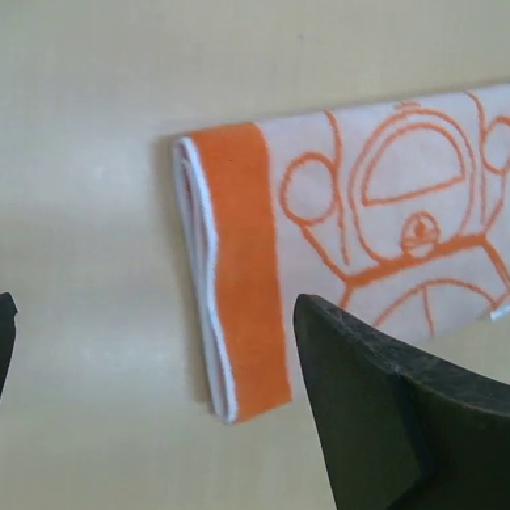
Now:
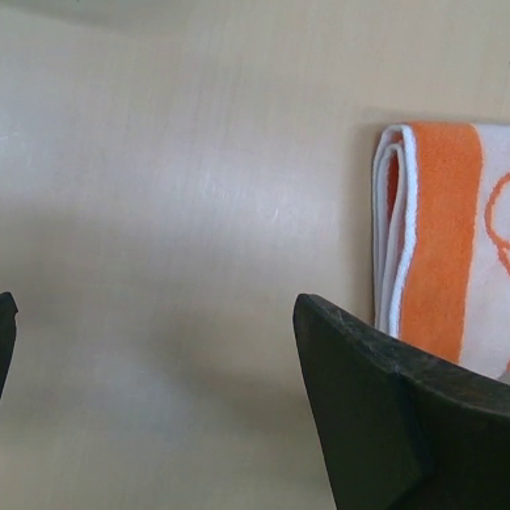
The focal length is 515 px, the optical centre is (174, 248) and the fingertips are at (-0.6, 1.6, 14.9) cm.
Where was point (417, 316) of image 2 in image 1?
[233, 299]
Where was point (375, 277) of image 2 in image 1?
[193, 271]
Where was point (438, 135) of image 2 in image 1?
[221, 140]
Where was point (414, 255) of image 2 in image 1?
[220, 249]
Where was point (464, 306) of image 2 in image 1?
[278, 282]
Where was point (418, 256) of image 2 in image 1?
[223, 249]
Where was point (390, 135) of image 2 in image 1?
[178, 149]
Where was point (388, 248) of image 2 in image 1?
[196, 247]
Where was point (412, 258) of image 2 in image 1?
[218, 253]
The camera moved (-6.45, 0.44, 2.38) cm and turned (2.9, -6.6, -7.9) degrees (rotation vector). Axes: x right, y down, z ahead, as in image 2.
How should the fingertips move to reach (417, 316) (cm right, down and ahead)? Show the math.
Same point in image 1: (233, 299)
Lens distortion: small
With the camera's turn undone = (233, 299) rotated by (-2.9, 6.6, 7.9) degrees = (285, 339)
Disparity in x = 285 - 417 = -132 px
Pixels from centre = 285 - 174 = 111 px
Depth = (focal length * move right - pixels from centre * move ahead) / disparity = (515 * (-6.45) - 111 * 2.38) / (-132) = (-3321.75 - 264.18) / (-132) = -3585.93 / (-132) = 27.2 cm
Right of the camera = (x - centre x) * depth / focal length = (417 - 174) * 27.2 / 515 = 12.8 cm
Down from the camera = (y - centre y) * depth / focal length = (316 - 248) * 27.2 / 515 = 3.6 cm
From the fingertips = (right, down, depth) - fingertips = (12.8, 3.6, 27.2) - (-0.6, 1.6, 14.9) = (13.4, 2.0, 12.3) cm
Between the fingers? no
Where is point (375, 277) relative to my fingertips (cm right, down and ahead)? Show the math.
Same point in image 1: (193, 271)
Lens distortion: small
With the camera's turn undone = (193, 271) rotated by (-2.9, 6.6, 7.9) degrees = (248, 304)
Disparity in x = 248 - 375 = -127 px
Pixels from centre = 248 - 174 = 74 px
Depth = (focal length * move right - pixels from centre * move ahead) / disparity = (515 * (-6.45) - 74 * 2.38) / (-127) = (-3321.75 - 176.12) / (-127) = -3497.87 / (-127) = 27.5 cm
Right of the camera = (x - centre x) * depth / focal length = (375 - 174) * 27.5 / 515 = 10.7 cm
Down from the camera = (y - centre y) * depth / focal length = (277 - 248) * 27.5 / 515 = 1.5 cm
From the fingertips = (right, down, depth) - fingertips = (10.7, 1.5, 27.5) - (-0.6, 1.6, 14.9) = (11.3, -0.1, 12.6) cm
Between the fingers? no
